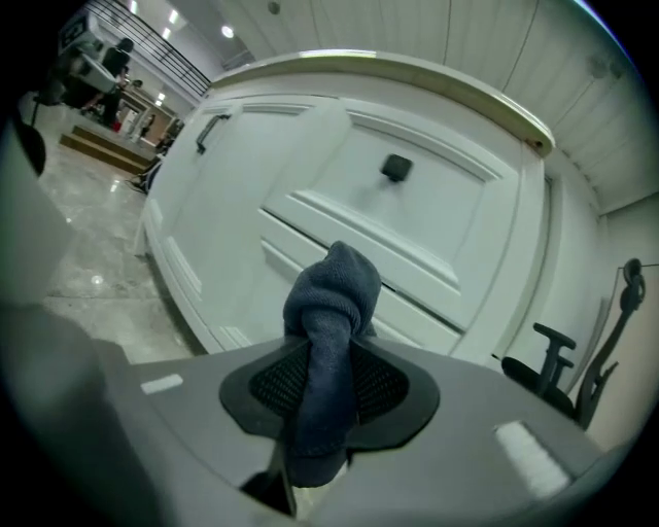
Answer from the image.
Which is farther away in this picture, the point at [280, 358] or the cloth at [333, 289]? The cloth at [333, 289]
Which is farther away in this picture, the point at [379, 391] or the point at [255, 242]? The point at [255, 242]
Which is farther away in this picture, the point at [462, 281] or the point at [223, 328]? The point at [223, 328]
Which is farther away in this picture, the point at [368, 377] or the point at [459, 205]? The point at [459, 205]
